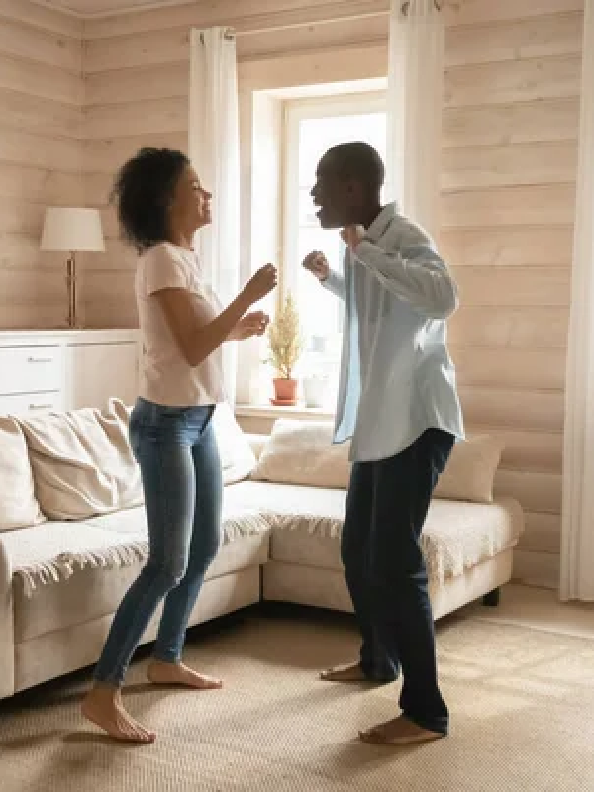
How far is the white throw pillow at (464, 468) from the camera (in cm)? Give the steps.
Edges: (479, 434), (465, 501)
True span ≈ 25.3 cm
Span in the image = √((479 − 465)² + (501 − 434)²) = 68 px
Focal length ≈ 1090 px
Distance = focal length × true span ÷ span in the image = 1090 × 25.3 ÷ 68 = 405.5 cm
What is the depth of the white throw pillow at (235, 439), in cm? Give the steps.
Edges: (226, 401), (239, 481)
True span ≈ 32.5 cm
Span in the image = √((239 − 226)² + (481 − 401)²) = 81 px
Distance = focal length × true span ÷ span in the image = 1090 × 32.5 ÷ 81 = 437.3 cm
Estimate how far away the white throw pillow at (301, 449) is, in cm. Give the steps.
Edges: (256, 464), (350, 464)
True span ≈ 36.9 cm
Span in the image = 350 − 256 = 94 px
Distance = focal length × true span ÷ span in the image = 1090 × 36.9 ÷ 94 = 427.9 cm
